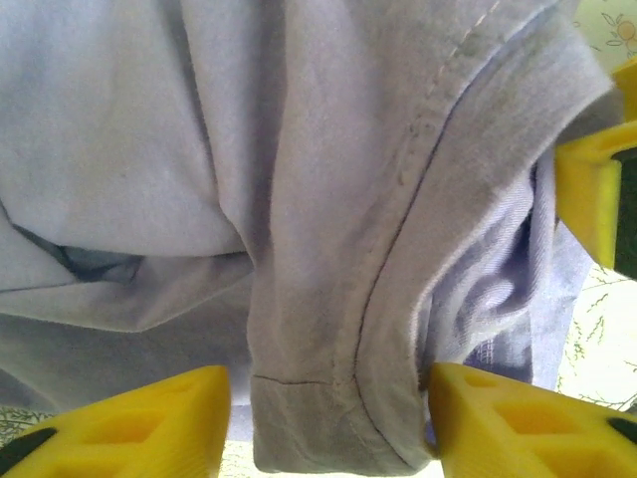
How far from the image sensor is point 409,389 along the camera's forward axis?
0.294 feet

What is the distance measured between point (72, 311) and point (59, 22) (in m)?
0.091

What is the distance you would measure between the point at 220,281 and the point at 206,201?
0.094ft

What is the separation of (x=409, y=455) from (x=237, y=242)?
0.260ft

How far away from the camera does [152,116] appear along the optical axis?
118 mm

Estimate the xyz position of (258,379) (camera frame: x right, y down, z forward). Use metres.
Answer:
(-0.018, 0.039, 0.108)

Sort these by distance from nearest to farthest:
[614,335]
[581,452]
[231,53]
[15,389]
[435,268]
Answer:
[581,452] → [435,268] → [231,53] → [15,389] → [614,335]

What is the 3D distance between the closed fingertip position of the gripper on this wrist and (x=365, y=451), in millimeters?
25

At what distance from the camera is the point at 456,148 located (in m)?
0.088

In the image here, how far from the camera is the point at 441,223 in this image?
8.8 centimetres

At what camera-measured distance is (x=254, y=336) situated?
0.376ft

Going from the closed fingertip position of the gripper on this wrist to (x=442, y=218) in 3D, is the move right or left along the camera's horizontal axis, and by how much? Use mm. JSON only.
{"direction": "right", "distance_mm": 25}

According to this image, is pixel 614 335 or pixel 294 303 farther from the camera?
pixel 614 335

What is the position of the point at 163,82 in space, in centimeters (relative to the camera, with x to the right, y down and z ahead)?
(-4.8, -4.8, 11.7)

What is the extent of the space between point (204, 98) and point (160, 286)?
65 mm

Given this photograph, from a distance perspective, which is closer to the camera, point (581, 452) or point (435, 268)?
point (581, 452)

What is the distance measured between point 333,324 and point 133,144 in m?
0.082

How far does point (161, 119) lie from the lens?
0.387ft

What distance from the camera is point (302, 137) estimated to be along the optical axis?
102mm

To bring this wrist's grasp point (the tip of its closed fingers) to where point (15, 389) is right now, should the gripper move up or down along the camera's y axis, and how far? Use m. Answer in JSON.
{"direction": "down", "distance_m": 0.022}

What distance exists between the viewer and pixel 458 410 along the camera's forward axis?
72mm

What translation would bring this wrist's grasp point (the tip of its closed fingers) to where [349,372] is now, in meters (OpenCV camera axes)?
(0.005, -0.001, 0.004)

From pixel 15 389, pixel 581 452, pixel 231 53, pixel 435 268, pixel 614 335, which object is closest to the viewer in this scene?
pixel 581 452

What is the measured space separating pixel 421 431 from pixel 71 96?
14.1cm

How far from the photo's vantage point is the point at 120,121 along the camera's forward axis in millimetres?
120

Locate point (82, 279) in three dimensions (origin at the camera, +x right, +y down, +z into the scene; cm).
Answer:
(-8.3, 1.4, 13.3)
